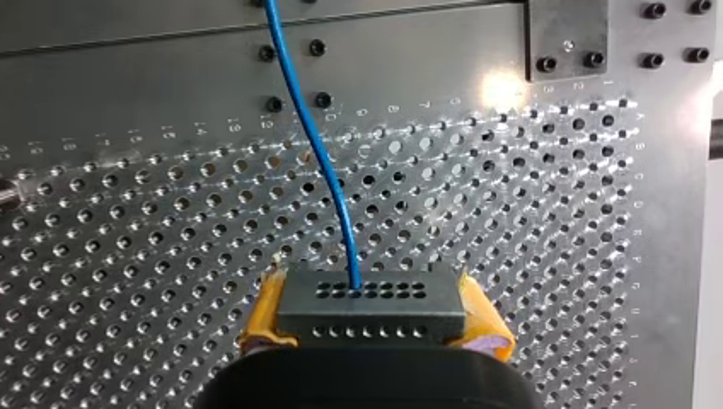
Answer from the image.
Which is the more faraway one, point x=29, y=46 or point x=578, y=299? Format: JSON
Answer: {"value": "point x=578, y=299"}
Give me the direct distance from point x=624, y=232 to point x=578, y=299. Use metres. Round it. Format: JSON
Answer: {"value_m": 0.06}
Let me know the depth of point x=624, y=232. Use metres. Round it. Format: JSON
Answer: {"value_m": 0.36}
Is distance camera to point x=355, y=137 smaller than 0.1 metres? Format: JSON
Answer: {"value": false}
